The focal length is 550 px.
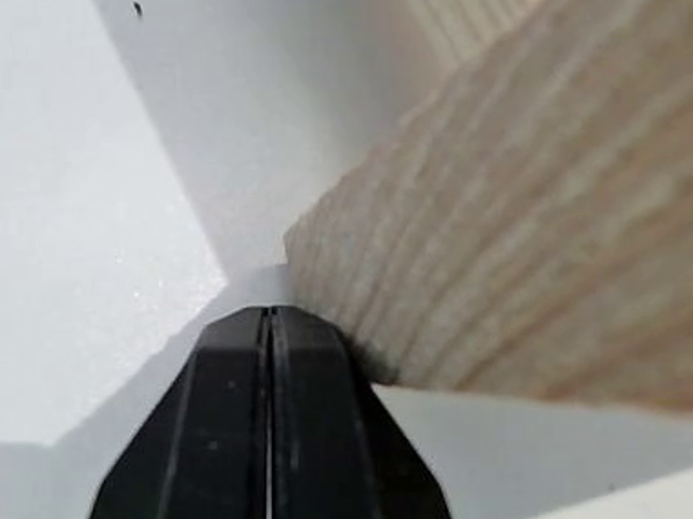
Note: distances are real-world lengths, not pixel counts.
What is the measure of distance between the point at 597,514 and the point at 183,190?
0.095 m

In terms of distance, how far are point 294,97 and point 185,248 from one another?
0.128ft

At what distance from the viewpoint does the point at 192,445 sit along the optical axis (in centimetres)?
6.0

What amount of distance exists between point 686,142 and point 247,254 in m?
0.071

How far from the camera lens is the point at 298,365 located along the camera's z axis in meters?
0.074

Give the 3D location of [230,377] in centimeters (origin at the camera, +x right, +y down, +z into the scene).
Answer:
(-1.5, 1.6, 7.1)

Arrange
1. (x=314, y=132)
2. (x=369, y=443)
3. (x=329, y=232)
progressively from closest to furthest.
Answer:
(x=369, y=443) → (x=329, y=232) → (x=314, y=132)

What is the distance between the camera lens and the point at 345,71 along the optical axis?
11.8 centimetres

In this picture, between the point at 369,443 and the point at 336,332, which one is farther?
the point at 336,332

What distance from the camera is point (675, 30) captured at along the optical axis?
0.042 metres

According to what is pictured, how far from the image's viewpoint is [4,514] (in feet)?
0.244

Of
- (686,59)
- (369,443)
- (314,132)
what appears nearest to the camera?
(686,59)

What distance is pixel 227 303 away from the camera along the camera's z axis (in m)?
0.095

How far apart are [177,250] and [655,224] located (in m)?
0.073

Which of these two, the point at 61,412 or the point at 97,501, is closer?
the point at 97,501

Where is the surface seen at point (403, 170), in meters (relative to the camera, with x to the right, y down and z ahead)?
(0.006, -0.010, 0.064)

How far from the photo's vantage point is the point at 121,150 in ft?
0.325

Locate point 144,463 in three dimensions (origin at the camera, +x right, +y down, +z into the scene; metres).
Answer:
(-0.023, 0.023, 0.058)

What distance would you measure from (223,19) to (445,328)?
8.3 centimetres

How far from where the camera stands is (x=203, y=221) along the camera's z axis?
3.92 inches

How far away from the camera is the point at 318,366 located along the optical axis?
0.243 ft

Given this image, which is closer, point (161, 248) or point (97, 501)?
point (97, 501)
